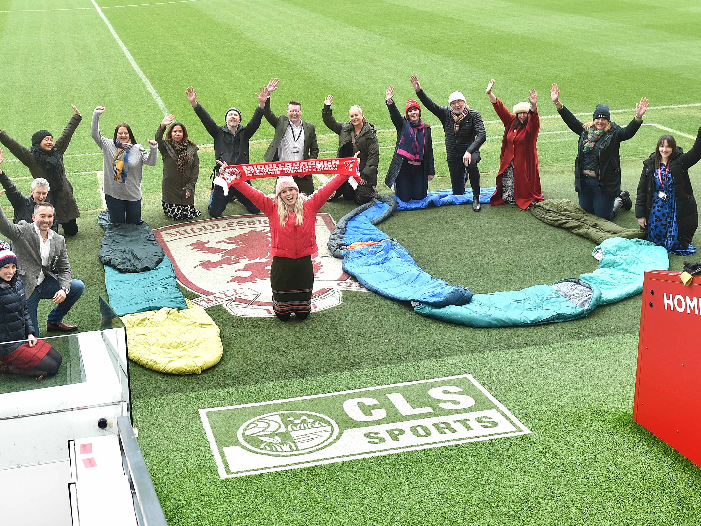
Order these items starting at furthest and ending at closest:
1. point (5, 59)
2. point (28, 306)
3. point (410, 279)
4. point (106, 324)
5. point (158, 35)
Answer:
point (158, 35), point (5, 59), point (410, 279), point (28, 306), point (106, 324)

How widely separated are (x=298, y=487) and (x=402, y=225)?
21.4ft

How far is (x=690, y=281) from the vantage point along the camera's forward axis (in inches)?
224

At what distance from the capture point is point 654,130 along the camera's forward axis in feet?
54.2

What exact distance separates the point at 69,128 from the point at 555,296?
7.01 m

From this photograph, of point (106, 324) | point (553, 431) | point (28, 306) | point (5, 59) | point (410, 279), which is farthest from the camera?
point (5, 59)

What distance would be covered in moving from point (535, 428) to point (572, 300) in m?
2.67

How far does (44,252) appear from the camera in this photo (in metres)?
7.44

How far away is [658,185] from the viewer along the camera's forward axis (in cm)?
1016

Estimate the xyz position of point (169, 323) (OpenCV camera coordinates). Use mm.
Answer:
(-1954, 649, 8066)

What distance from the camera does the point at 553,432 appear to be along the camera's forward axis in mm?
6276

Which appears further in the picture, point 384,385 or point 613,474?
point 384,385

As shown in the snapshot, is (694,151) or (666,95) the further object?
(666,95)

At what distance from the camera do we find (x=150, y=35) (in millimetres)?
28687

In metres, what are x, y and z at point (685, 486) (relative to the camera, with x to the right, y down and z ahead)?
(2.47, 1.65, 5.56)

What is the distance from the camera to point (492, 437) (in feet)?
20.4

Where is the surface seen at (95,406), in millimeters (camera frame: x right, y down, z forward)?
(-1519, 854, 4439)

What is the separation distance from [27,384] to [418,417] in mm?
3329

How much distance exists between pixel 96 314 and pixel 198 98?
12459mm

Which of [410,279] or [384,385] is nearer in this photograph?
[384,385]

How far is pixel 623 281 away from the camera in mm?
9206

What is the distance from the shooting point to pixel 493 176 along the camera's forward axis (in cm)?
1406

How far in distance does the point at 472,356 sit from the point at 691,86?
53.2ft
